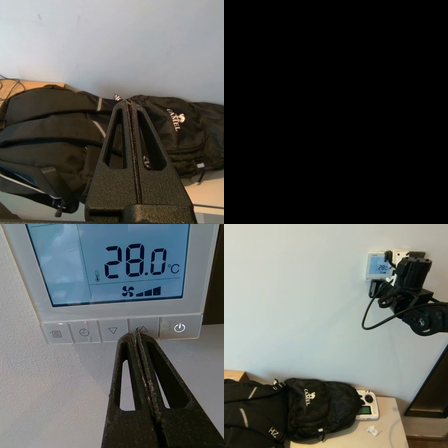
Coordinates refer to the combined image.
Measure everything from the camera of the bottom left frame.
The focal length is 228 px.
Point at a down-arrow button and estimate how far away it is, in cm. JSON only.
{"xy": [112, 330], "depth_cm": 11.9}
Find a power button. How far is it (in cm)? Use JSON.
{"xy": [179, 327], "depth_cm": 11.4}
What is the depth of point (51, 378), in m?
0.17
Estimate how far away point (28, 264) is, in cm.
9.8
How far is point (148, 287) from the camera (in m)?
0.10
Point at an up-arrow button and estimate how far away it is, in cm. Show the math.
Pixel: (147, 327)
Edges: (128, 328), (158, 328)
Span in pixels = 158 - 128 = 30 px
Real span ~ 1.5 cm
Depth = focal length * real span / span in pixels = 228 * 1.5 / 30 = 11.4 cm
